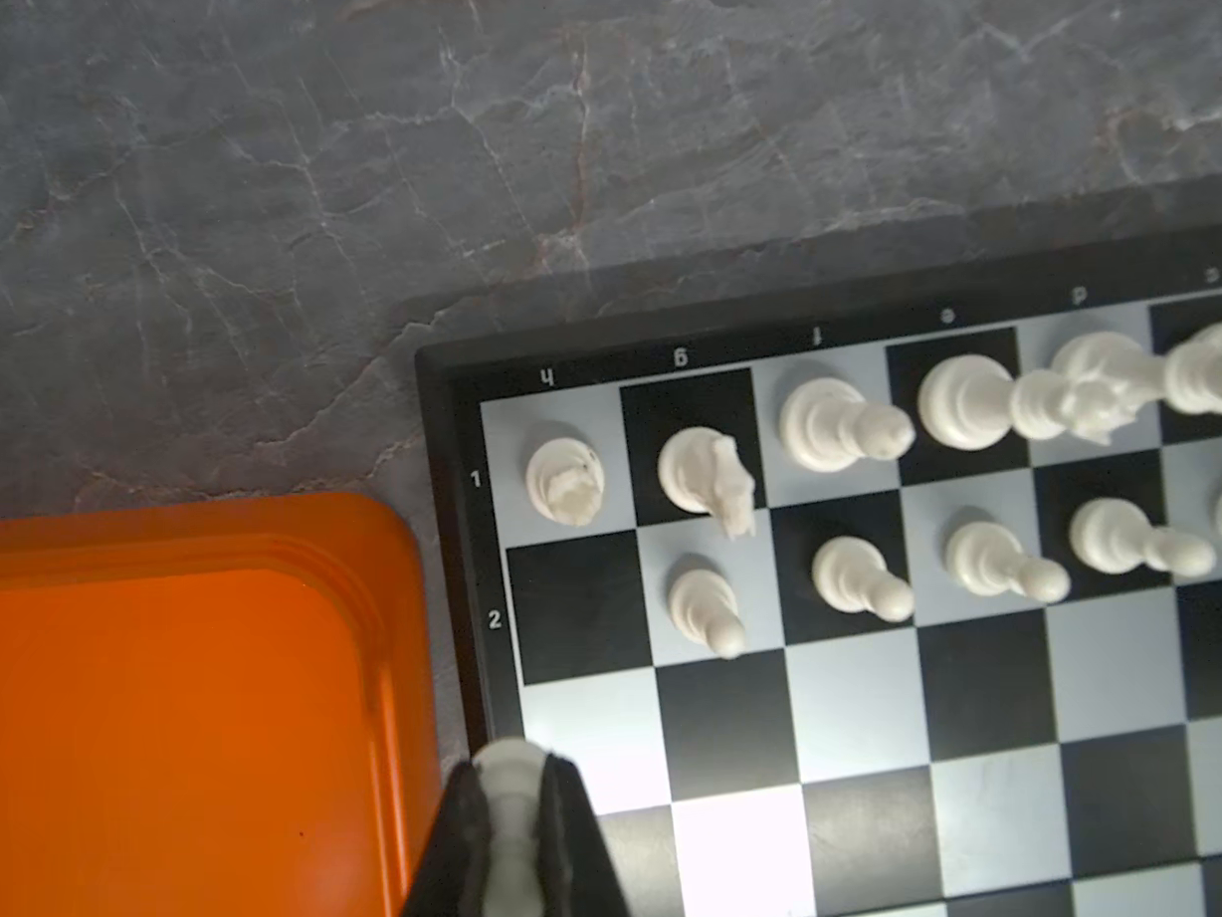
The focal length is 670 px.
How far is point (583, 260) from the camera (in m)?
0.172
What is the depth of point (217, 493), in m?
0.173
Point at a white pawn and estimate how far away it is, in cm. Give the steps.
Position in the image: (857, 583)
Endpoints: (822, 546), (898, 622)
Apparent span = sqrt((898 - 822)^2 + (622 - 546)^2) = 107 px
Physical span ≈ 2.2 cm
Distance from the camera = focal length * physical span / apparent span = 670 * 2.2 / 107 = 13.8 cm
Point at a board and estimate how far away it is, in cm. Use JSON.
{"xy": [1149, 787], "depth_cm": 16.1}
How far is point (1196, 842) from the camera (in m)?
0.162
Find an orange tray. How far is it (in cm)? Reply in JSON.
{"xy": [28, 754], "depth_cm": 17.2}
